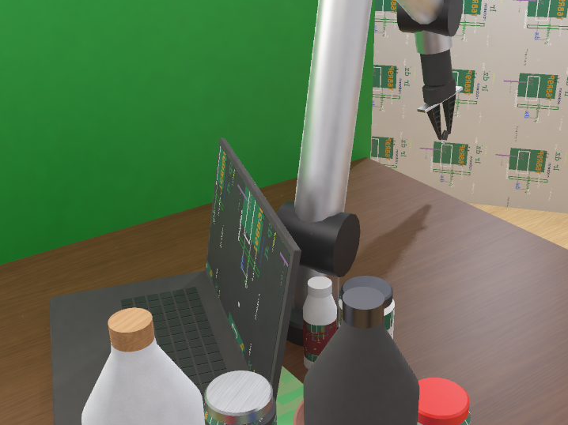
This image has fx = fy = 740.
depth at the bottle located at (318, 318) = 90.5 cm.
the laptop located at (188, 306) range from camera = 106.1 cm.
the jar located at (240, 416)-to-surface at (45, 291) depth gap = 45.7 cm.
camera-to-surface at (433, 90) distance = 134.3 cm.
the surface at (301, 189) depth value = 94.3 cm.
depth at the surface at (202, 290) = 110.2 cm.
distance between the bottle located at (318, 318) and the jar located at (240, 416) = 24.9 cm.
the surface at (357, 307) distance to camera = 51.4 cm.
